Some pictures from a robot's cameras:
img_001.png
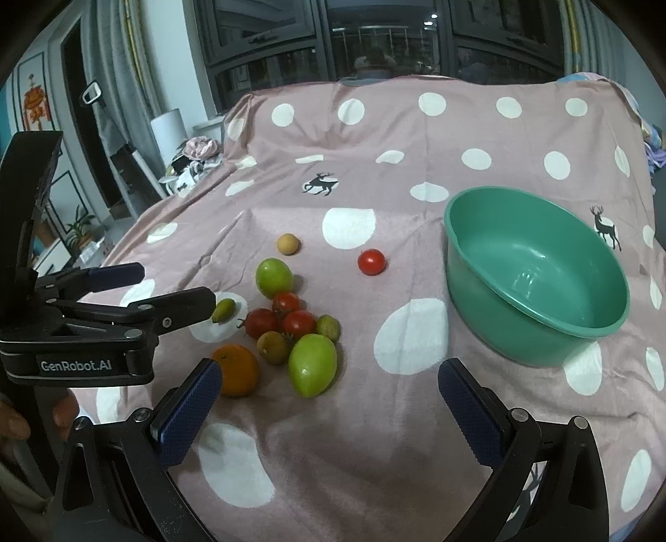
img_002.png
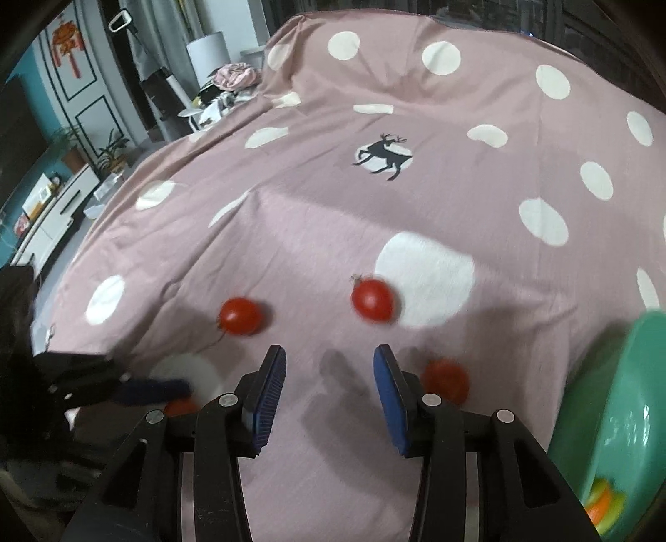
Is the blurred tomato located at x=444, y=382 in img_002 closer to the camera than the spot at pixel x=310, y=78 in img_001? yes
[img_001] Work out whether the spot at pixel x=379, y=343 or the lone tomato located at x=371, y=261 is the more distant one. lone tomato located at x=371, y=261
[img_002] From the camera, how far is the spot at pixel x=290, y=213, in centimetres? 20.2
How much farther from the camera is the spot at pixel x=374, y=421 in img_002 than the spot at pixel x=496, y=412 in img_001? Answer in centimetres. 7.1
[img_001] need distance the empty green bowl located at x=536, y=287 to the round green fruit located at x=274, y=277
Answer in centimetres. 28.5
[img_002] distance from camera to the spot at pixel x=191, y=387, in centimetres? 15.4
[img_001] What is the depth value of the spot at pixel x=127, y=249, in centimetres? 38.7
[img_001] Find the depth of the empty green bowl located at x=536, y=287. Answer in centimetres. 22.1
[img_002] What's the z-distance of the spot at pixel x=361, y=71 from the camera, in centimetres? 35.6
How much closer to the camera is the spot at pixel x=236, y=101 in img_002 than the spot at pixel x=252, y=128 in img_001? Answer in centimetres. 12.3
